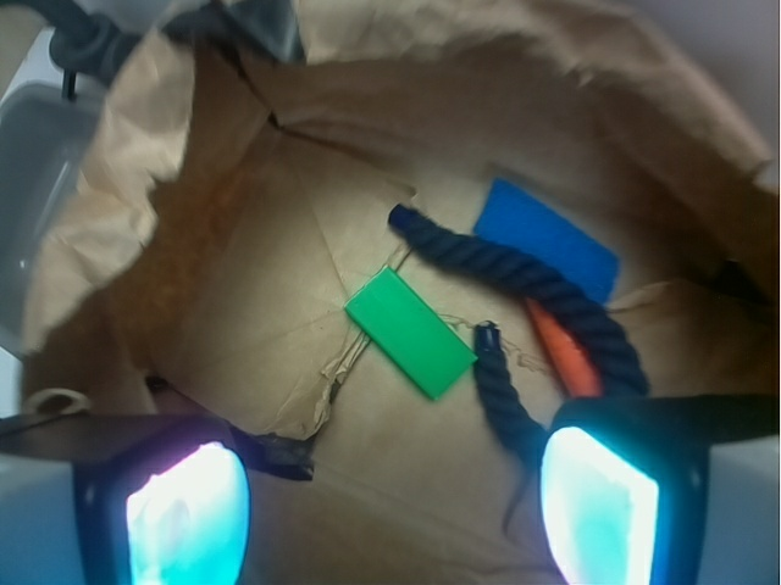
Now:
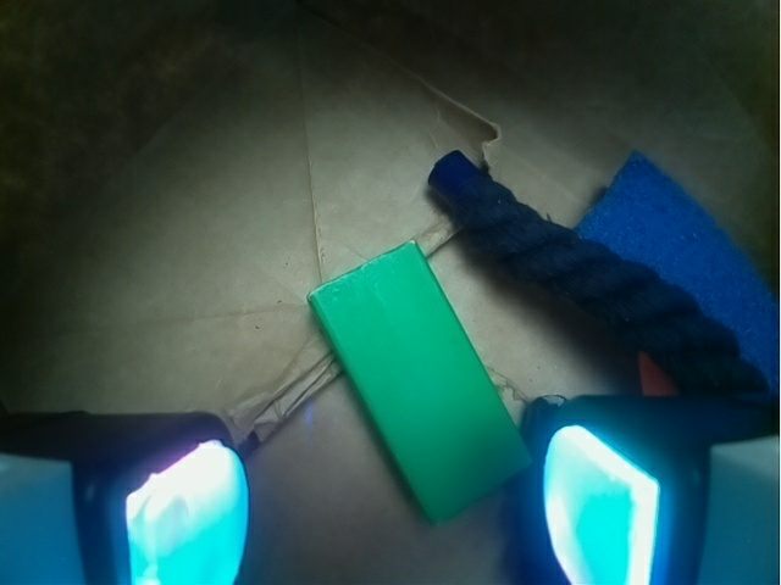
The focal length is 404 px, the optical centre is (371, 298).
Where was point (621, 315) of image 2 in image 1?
[498, 274]
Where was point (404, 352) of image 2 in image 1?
[396, 321]
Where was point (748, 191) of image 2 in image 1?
[577, 172]
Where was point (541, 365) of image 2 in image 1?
[476, 306]
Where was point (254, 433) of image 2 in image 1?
[336, 379]
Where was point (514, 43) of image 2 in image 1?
[415, 125]
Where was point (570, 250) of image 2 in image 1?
[467, 247]
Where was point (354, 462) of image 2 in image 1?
[390, 382]
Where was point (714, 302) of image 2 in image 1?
[552, 252]
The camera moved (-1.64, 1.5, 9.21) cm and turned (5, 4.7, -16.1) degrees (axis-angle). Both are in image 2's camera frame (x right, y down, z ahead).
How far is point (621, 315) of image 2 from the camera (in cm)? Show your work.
Match in image 1: (498, 274)
Lens distortion: too large to triangulate
Depth ≈ 8.9 cm
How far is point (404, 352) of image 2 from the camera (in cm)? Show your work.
Match in image 1: (396, 321)
Lens distortion: small
With the camera's turn undone = (396, 321) rotated by (-5, -4.7, 16.1) degrees = (351, 358)
Shift in x = 351 − 404 = -53 px
Pixels from centre = 351 − 371 = -20 px
Depth = (focal length × move right − pixels from centre × move ahead) / shift = (404 × (-1.64) − (-20) × 9.21) / (-53) = (-662.56 − (-184.2)) / (-53) = -478.36 / (-53) = 9.0 cm
